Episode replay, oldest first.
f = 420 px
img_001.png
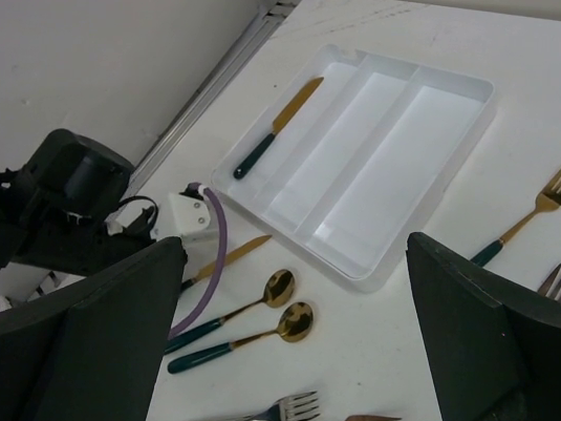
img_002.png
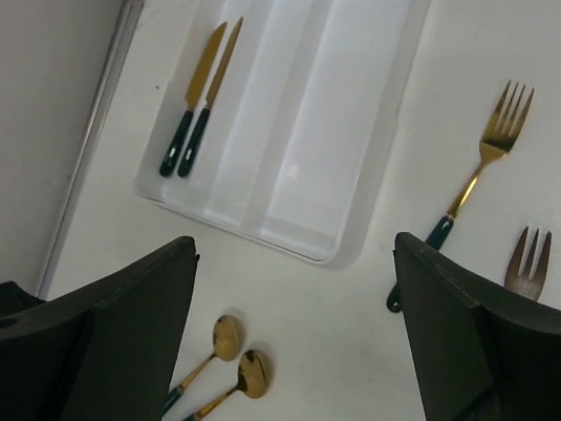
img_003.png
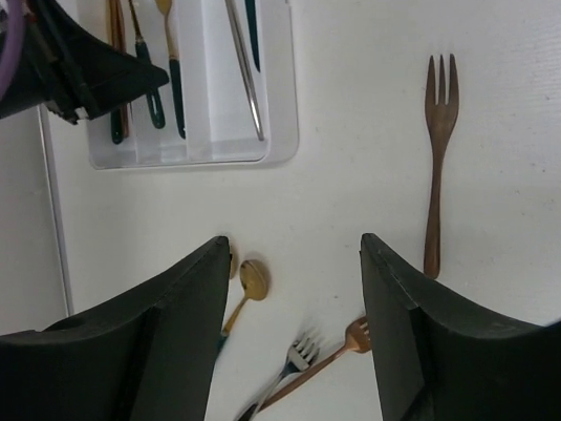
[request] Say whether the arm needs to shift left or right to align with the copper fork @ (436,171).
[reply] right
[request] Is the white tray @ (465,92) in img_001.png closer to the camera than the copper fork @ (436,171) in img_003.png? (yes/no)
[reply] no
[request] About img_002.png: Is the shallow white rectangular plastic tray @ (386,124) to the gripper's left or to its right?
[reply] right
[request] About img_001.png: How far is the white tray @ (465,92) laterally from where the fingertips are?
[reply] right: 7.6 inches
